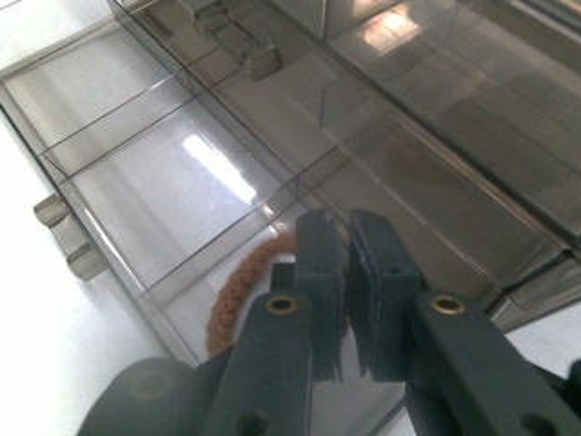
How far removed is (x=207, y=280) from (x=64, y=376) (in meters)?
0.054

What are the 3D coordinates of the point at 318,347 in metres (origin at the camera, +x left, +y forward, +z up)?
(-0.005, 0.070, -0.023)

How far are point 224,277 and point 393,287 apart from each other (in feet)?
0.281

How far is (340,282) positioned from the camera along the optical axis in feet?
0.241

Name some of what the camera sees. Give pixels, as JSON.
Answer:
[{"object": "rope ring", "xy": [236, 280]}]

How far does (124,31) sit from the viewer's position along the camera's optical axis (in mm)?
207

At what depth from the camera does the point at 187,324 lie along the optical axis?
5.39 inches

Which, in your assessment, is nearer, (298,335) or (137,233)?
(298,335)

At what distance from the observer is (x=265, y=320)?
65mm

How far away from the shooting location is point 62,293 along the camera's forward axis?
0.470 ft

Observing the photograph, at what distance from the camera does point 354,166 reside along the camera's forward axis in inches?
6.27

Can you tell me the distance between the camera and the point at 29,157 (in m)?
0.172

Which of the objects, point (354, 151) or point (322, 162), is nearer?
point (354, 151)

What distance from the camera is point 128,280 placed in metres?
0.145

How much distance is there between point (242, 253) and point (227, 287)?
16 mm

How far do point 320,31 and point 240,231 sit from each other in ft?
0.264

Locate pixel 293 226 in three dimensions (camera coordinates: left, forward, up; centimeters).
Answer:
(-0.1, 15.3, -0.3)

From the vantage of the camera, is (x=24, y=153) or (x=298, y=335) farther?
(x=24, y=153)
